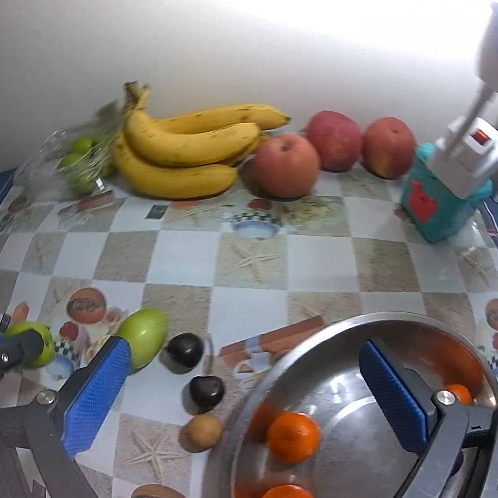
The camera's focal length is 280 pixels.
Swinging the camera to the right, is the teal box near <436, 212> lost from view later or earlier than the middle of the current shot? Answer: later
Suppose the teal box near <436, 212> gets flicked horizontally so it crosses the whole picture before leaving. Does it go right or left? Answer: left
